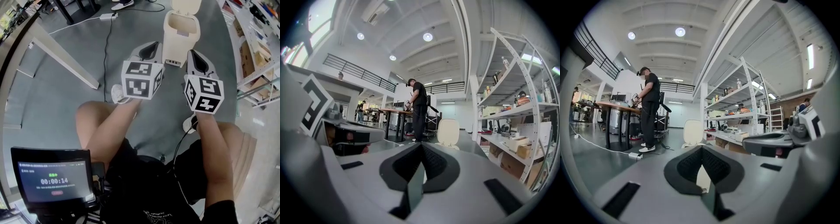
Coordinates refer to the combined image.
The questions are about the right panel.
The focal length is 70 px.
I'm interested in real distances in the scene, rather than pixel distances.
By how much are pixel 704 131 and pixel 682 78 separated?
21.286 feet

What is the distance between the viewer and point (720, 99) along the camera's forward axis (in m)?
1.475

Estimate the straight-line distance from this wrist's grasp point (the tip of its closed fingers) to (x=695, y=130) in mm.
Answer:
530

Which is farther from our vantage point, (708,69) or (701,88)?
(701,88)

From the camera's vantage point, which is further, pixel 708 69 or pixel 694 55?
pixel 694 55

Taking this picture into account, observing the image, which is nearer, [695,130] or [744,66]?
[695,130]

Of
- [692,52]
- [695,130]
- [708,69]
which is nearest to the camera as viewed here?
[695,130]

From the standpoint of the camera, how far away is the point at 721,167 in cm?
6.6

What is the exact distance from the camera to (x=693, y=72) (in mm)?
5668

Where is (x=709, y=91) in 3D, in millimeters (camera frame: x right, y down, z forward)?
(481, -1197, 3552)

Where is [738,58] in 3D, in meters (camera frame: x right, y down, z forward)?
(1.180, -1.694, 1.544)

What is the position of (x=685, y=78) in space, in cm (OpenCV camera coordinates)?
(-165.2, -373.3, 654.0)

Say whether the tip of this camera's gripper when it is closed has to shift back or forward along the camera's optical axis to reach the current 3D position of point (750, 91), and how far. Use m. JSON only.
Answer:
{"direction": "forward", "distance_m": 0.629}

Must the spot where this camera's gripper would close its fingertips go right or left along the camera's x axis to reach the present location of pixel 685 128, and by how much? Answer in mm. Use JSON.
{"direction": "left", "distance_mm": 151}

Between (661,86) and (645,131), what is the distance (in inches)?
183.35

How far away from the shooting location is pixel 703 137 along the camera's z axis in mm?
2389

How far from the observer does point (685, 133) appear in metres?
0.587

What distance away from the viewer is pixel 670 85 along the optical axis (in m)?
4.613

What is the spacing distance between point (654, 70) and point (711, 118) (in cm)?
728.1

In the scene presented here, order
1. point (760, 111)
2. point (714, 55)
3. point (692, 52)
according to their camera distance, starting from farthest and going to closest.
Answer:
point (692, 52), point (714, 55), point (760, 111)

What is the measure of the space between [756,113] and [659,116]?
8.670 ft

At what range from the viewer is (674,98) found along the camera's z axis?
14.302ft

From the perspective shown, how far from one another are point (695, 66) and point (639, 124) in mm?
5735

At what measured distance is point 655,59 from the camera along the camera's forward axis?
3958mm

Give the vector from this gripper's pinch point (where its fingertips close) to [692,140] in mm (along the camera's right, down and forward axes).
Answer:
(-87, 205, 482)

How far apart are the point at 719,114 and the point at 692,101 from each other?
3592mm

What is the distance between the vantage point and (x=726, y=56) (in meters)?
1.384
